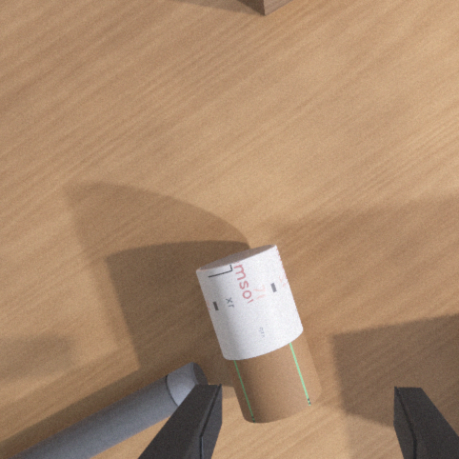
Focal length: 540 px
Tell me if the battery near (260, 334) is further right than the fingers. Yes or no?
No
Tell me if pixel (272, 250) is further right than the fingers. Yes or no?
No
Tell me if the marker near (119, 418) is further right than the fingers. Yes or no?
No
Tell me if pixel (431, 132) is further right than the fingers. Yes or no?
Yes
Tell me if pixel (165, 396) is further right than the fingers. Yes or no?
No
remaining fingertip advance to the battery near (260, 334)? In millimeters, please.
42 mm
